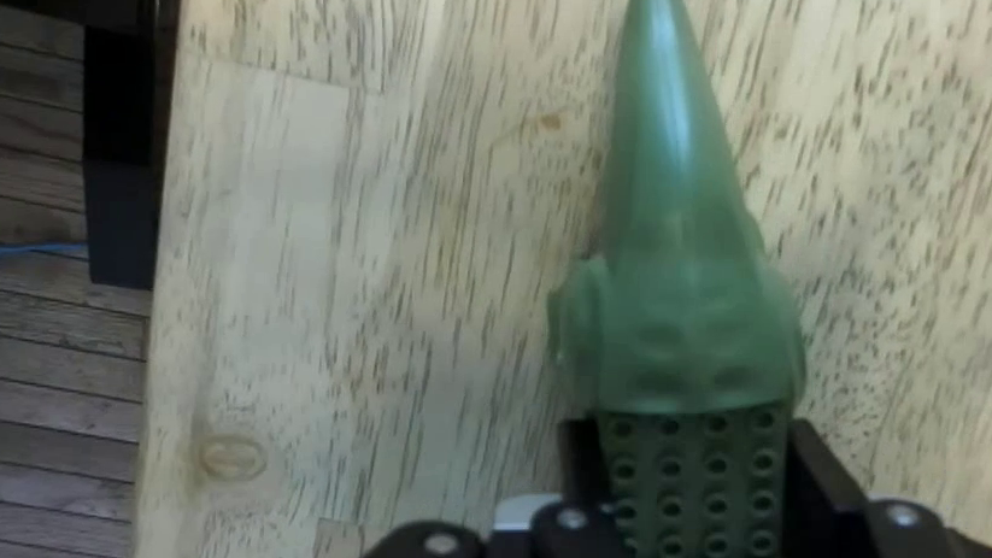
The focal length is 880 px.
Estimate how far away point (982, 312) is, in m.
0.206
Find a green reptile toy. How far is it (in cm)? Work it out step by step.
Pixel: (674, 324)
Edge pixels: (559, 366), (784, 283)
Size in the image = sqrt((784 - 559)^2 + (366 - 283)^2) = 240 px
Real size: about 4.2 cm
Depth = focal length * real size / size in the image = 880 * 4.2 / 240 = 15.4 cm
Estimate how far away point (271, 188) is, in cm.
19.0
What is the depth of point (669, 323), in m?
0.147
